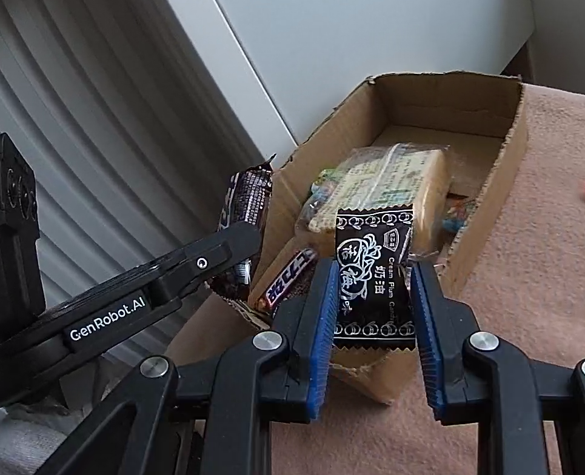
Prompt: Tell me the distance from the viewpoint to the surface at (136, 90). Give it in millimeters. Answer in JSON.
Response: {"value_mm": 365}

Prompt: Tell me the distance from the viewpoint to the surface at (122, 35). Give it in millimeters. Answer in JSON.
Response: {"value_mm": 328}

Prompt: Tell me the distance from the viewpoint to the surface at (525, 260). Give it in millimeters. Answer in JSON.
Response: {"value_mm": 212}

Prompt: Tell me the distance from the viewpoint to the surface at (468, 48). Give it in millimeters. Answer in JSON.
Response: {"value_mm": 465}

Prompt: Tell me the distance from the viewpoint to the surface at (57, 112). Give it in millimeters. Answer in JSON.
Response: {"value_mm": 329}

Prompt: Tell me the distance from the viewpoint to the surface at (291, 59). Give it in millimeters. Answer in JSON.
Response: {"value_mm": 321}

